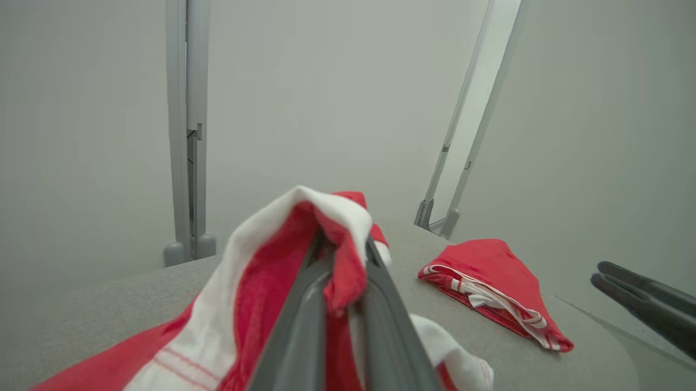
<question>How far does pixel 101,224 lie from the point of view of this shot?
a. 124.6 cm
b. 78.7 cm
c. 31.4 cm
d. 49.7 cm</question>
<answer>d</answer>
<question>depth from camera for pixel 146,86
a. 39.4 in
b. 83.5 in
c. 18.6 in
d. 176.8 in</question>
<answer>c</answer>
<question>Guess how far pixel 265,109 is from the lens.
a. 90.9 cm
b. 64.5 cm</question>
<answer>b</answer>
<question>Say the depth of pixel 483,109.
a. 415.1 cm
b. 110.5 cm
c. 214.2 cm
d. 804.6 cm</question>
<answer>b</answer>
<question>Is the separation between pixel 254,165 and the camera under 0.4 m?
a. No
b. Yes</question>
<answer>a</answer>
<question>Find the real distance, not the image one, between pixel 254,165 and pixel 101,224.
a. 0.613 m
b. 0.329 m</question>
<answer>b</answer>
